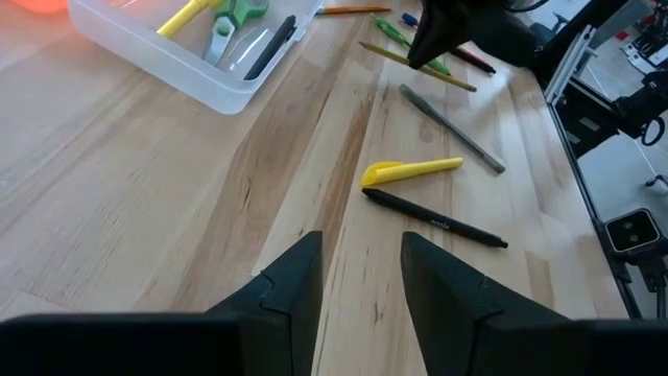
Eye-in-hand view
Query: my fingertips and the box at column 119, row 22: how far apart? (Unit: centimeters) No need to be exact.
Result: 21
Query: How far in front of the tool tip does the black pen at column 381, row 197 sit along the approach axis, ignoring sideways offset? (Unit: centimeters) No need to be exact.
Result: 15
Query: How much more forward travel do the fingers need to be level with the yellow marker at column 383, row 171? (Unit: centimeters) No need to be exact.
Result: 17
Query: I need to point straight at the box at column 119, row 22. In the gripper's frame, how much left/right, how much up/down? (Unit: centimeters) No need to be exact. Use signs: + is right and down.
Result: -14, -8
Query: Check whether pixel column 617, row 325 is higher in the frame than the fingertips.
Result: No.
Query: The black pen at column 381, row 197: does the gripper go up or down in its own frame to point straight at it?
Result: down
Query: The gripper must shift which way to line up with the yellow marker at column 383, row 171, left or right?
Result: right
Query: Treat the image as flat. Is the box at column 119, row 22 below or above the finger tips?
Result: Above.
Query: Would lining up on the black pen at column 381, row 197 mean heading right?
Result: Yes.
